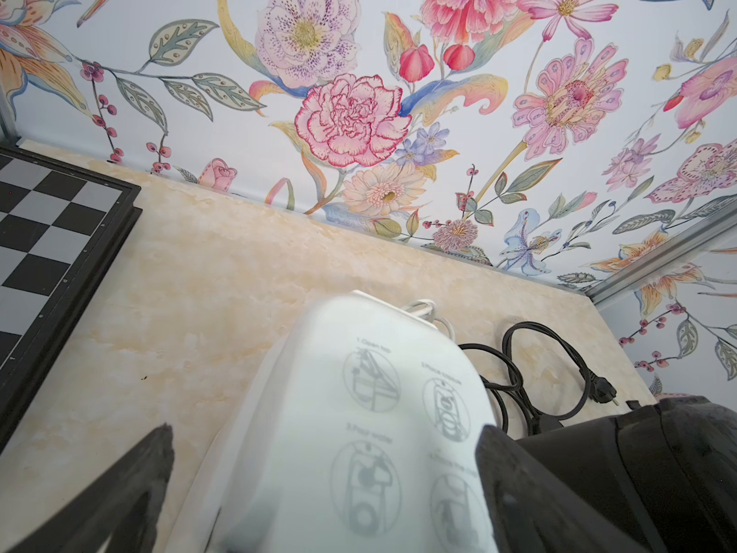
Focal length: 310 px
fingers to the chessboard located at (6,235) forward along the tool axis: 20.5 cm
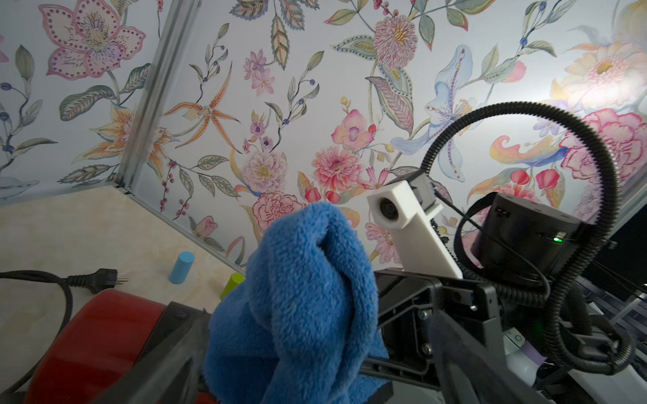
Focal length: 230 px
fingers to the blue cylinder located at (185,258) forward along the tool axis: 28.6 cm
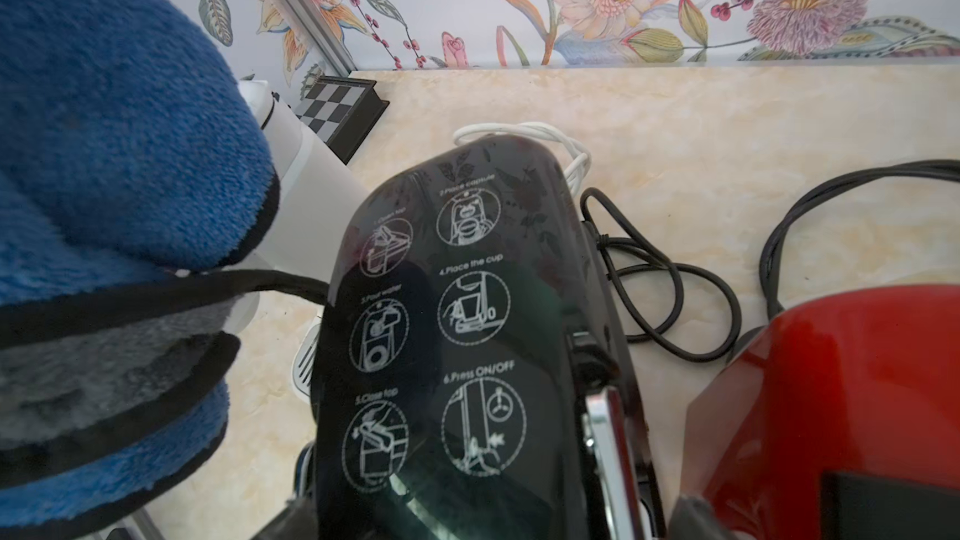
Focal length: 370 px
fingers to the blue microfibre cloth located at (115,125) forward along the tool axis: 2.4 cm
